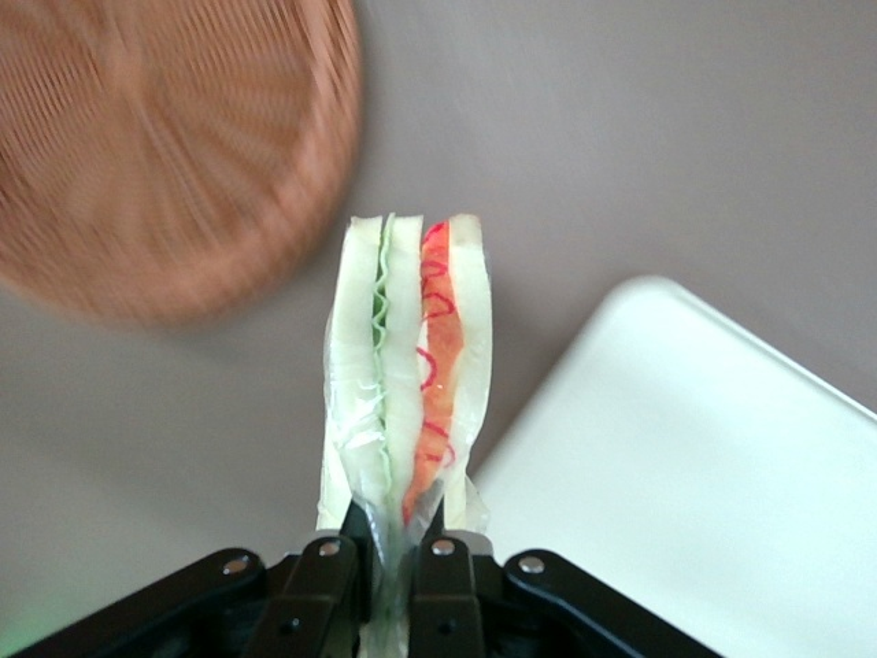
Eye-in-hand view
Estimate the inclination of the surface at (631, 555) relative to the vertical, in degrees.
89 degrees

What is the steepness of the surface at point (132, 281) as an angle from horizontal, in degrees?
48 degrees

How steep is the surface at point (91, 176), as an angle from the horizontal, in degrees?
2 degrees

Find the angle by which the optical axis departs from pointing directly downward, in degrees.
16 degrees

